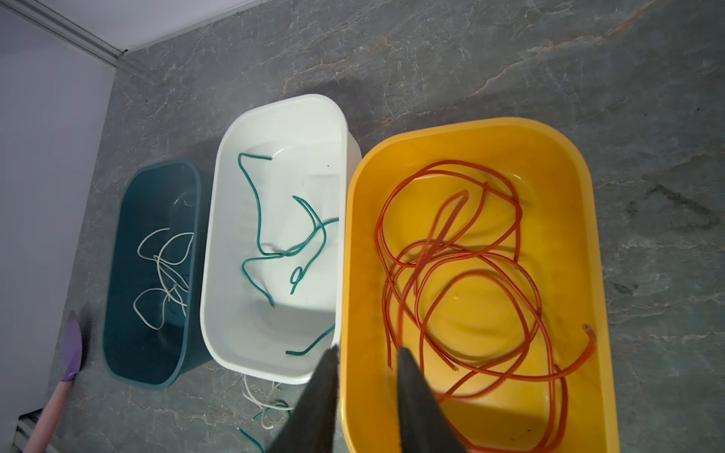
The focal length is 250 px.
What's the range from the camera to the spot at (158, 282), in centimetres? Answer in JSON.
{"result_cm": 37.4}
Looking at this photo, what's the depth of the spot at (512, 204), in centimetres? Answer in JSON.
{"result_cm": 22.1}
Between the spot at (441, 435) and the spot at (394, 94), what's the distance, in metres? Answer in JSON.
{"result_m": 0.288}
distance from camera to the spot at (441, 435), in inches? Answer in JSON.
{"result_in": 2.3}
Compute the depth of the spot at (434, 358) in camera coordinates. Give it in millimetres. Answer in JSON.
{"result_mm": 227}
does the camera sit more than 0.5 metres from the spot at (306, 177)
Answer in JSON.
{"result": false}
